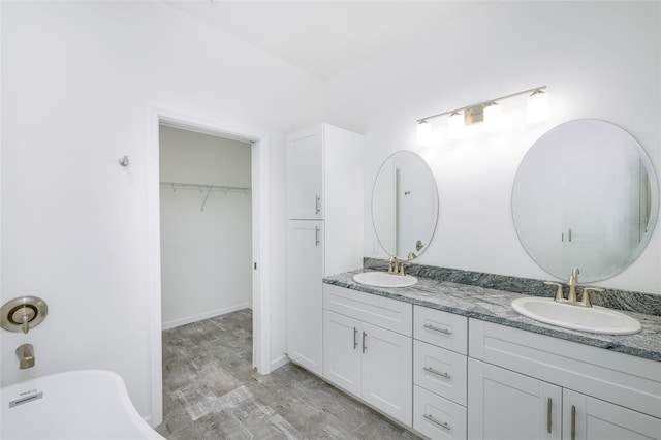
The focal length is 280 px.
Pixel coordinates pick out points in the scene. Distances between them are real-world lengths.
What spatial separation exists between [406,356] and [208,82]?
8.07 ft

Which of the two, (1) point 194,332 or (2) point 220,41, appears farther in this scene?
(1) point 194,332

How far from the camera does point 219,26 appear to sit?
2.22 m

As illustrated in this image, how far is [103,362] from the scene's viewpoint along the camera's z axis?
172 cm

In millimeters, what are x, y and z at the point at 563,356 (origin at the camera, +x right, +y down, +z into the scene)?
(1035, 608, 1247)

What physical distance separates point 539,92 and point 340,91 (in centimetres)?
182

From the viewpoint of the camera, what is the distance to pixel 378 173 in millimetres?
2627

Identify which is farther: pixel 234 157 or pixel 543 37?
pixel 234 157

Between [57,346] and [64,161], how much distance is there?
1032 millimetres

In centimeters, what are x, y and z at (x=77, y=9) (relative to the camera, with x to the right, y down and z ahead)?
(-146, -121, 162)

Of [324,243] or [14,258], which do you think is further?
[324,243]

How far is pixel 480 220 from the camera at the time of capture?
2031 mm

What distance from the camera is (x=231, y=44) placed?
92.1 inches

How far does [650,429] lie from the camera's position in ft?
3.55

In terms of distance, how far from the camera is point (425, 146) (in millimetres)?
2328

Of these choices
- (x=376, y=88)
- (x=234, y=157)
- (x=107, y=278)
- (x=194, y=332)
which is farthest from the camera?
(x=234, y=157)

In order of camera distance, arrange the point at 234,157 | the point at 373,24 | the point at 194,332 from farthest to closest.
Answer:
the point at 234,157
the point at 194,332
the point at 373,24

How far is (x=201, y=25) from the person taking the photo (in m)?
2.16

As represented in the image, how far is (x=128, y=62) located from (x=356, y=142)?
5.90ft

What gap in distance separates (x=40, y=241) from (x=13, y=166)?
1.30 feet

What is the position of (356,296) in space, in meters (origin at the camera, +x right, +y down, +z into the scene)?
(0.19, 0.57, 2.07)

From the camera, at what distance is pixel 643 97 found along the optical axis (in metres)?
1.48

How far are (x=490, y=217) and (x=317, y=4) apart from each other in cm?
194
